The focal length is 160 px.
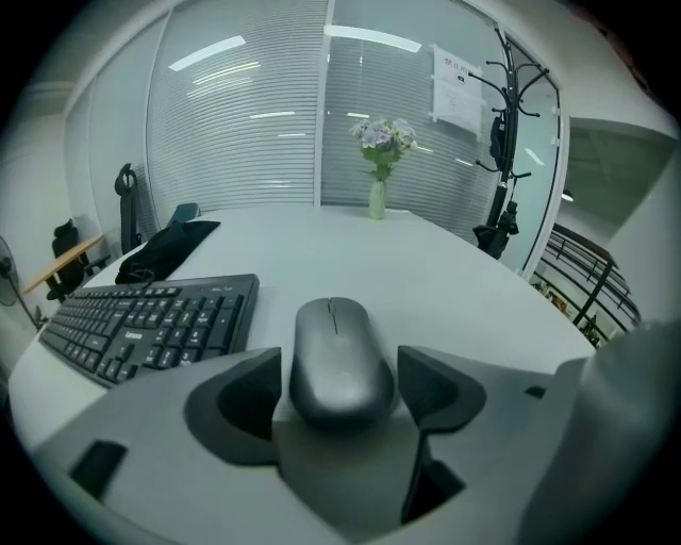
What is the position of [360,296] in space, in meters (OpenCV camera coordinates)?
(0.021, 0.028, 0.174)

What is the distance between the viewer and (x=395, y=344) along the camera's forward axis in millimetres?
122

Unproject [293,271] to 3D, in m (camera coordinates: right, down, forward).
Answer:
(-0.064, 0.001, 0.209)

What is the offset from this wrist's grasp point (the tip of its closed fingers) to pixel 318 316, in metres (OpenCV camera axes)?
(-0.024, -0.021, 0.001)

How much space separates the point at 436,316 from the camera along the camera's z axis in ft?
0.488

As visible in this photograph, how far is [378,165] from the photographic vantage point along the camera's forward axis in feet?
1.364

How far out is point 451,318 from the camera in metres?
0.145

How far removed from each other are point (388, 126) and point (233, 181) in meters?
0.709

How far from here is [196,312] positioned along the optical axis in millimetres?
106

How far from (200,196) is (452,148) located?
1340 mm

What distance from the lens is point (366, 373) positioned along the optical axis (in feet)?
0.251

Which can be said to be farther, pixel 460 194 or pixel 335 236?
pixel 460 194

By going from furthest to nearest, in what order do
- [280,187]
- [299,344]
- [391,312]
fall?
[280,187] > [391,312] > [299,344]

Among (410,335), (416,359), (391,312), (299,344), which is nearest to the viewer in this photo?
(416,359)

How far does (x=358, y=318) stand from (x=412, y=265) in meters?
0.172

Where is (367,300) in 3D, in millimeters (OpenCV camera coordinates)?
(29, 32, 168)

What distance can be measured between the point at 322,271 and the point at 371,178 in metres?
0.410

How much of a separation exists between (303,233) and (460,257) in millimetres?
341

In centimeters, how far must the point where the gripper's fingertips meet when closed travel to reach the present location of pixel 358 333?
1.6

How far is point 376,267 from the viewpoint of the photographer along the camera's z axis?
0.231 metres

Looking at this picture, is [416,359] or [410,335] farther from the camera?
[410,335]

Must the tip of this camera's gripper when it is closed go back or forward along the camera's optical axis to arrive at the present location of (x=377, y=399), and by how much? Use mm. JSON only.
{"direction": "back", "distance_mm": 44}

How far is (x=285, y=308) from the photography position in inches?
5.98

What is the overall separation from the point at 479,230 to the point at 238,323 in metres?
0.843

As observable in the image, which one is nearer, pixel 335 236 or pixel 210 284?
pixel 210 284

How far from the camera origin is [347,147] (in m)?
0.617

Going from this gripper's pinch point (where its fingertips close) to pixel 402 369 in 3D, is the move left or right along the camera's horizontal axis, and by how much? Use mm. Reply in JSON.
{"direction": "right", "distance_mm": 27}
